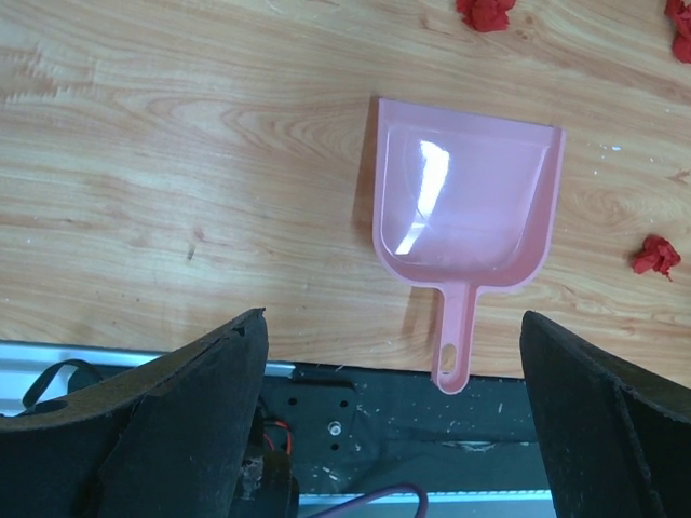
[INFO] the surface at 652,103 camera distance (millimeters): 350
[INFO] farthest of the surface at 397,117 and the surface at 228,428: surface at 397,117
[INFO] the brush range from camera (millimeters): Not visible.
